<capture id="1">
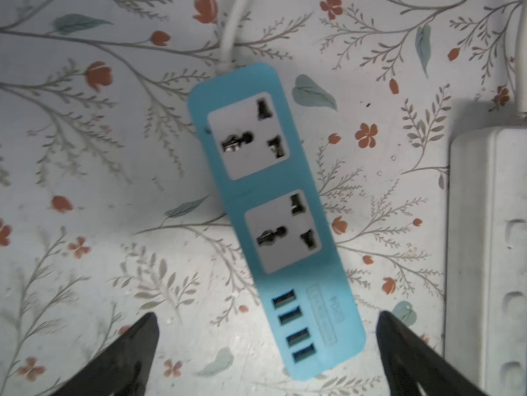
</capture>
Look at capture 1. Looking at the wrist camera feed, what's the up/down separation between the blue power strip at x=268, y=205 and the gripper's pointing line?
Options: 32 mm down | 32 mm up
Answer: 32 mm up
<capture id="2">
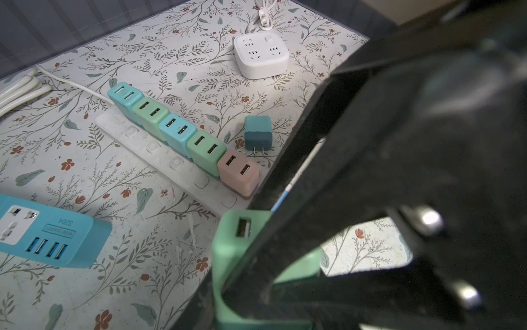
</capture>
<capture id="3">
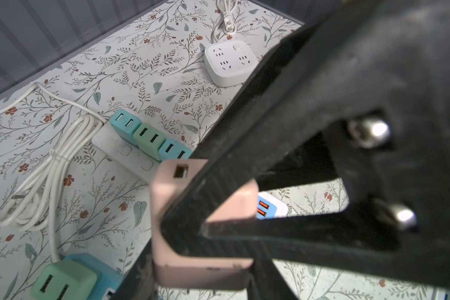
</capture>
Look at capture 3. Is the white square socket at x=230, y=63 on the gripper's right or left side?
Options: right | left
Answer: right
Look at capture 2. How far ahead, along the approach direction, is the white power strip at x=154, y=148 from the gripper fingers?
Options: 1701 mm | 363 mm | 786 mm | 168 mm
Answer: 168 mm
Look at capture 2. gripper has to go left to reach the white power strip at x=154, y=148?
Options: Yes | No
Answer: Yes
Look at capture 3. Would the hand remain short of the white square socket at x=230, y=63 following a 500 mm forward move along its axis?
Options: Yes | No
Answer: No
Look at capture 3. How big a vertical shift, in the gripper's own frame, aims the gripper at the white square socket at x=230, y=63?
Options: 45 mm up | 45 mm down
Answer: 45 mm up
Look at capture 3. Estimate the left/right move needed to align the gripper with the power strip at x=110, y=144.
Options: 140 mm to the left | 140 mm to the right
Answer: 140 mm to the left
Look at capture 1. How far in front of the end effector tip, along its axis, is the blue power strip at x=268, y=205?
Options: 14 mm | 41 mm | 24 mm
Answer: 41 mm
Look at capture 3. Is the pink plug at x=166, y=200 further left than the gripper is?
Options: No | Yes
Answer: Yes
